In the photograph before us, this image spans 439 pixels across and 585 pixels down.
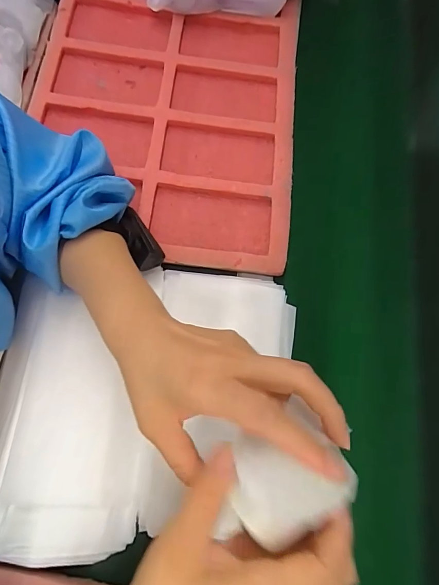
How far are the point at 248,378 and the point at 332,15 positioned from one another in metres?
0.654

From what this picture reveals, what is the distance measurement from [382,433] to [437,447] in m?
0.060

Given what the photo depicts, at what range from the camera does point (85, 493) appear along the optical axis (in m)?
0.347

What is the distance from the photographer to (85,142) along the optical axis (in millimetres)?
337

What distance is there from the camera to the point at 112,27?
476 mm

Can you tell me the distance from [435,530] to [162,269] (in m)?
0.402

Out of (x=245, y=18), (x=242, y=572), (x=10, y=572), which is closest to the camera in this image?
(x=242, y=572)

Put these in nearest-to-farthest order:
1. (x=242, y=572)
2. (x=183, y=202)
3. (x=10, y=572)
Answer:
1. (x=242, y=572)
2. (x=10, y=572)
3. (x=183, y=202)

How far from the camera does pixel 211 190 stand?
0.436m

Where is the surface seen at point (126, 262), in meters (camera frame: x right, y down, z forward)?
(-0.085, -0.029, 0.331)

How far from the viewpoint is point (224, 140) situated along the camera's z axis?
18.20 inches

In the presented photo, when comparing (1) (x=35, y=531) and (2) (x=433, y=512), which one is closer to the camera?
(1) (x=35, y=531)

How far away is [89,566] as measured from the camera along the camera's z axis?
353 mm

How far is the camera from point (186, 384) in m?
0.229

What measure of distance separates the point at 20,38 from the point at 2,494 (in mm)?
842

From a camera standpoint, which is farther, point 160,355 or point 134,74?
point 134,74

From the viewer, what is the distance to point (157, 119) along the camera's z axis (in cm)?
44.9

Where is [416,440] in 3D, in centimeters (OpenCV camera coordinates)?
(23.6, 17.4, 49.2)

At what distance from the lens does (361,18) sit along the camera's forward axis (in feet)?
1.910

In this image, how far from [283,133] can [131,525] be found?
1.492 feet

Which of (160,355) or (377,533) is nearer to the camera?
(160,355)

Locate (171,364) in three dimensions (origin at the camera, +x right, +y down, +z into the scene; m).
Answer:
(-0.031, 0.043, 0.240)

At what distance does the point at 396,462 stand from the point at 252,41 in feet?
1.897
